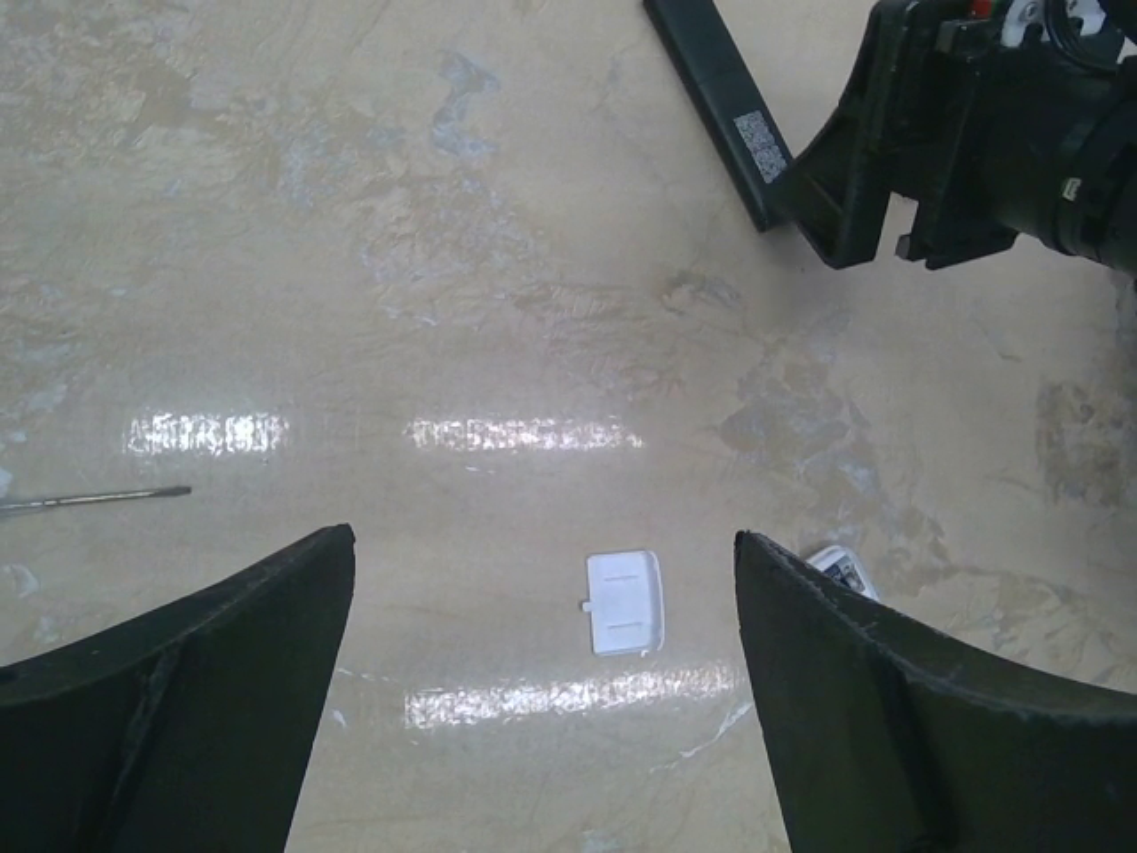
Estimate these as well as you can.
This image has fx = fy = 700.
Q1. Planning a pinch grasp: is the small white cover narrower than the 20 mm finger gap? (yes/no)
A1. no

